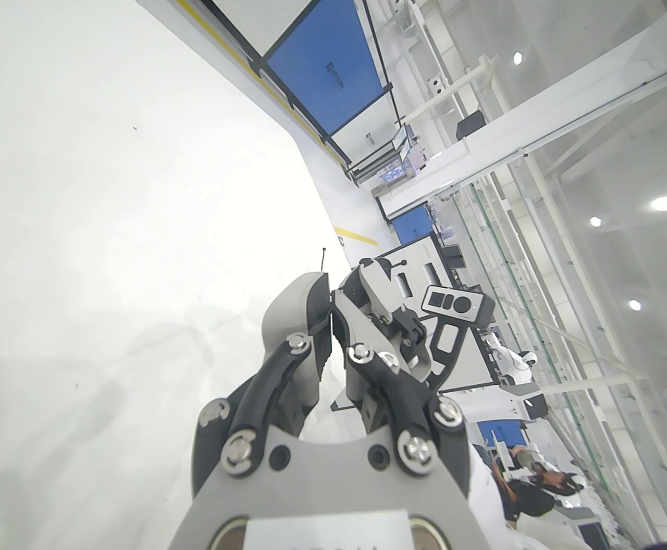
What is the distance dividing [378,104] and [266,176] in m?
2.957

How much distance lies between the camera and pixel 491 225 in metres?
4.280

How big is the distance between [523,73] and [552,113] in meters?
1.285

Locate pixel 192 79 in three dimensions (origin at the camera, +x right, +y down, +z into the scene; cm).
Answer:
(-19.1, -29.2, 32.1)

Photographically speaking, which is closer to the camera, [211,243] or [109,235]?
[109,235]

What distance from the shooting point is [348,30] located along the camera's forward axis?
1.745 meters

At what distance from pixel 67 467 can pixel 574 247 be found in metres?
5.375

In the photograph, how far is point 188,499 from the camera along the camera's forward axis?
15.4 cm

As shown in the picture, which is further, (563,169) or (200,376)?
(563,169)

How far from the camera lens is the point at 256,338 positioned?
0.839 ft

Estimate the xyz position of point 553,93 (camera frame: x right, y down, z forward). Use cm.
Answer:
(251.9, -221.1, 252.9)

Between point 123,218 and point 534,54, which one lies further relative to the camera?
point 534,54

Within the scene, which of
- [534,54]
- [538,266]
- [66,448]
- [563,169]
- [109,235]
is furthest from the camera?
[538,266]

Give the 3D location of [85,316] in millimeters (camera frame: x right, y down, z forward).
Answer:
(-155, 17, 147)

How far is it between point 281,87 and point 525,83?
145.80 inches

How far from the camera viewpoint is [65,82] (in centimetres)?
18.1

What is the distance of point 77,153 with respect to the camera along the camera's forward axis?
0.572 feet

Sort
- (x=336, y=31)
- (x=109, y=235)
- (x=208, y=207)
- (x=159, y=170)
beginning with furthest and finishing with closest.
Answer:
1. (x=336, y=31)
2. (x=208, y=207)
3. (x=159, y=170)
4. (x=109, y=235)

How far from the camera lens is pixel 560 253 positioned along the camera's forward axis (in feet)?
12.268

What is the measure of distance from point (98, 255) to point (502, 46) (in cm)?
561.2

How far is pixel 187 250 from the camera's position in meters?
0.226

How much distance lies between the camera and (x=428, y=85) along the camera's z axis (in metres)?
4.123

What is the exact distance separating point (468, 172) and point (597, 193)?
166.0cm
